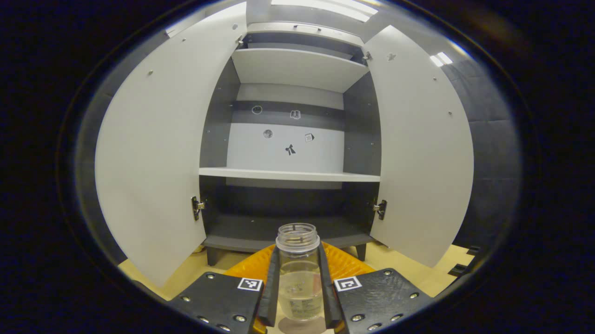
From the camera, how far is the cabinet at (288,175) in centimeters? A rough figure will do.

34

I want to know how far the spot at pixel (194,101) is from the camera. Give it in centimeters. A rough figure will do.

23

Give me the depth of the spot at pixel (250,202). Give it in centimeters. A rough figure will do.

58

Determine the distance from the cabinet at (288,175) to the spot at pixel (314,179). Give it in centimeters. A rough figure will do.

6

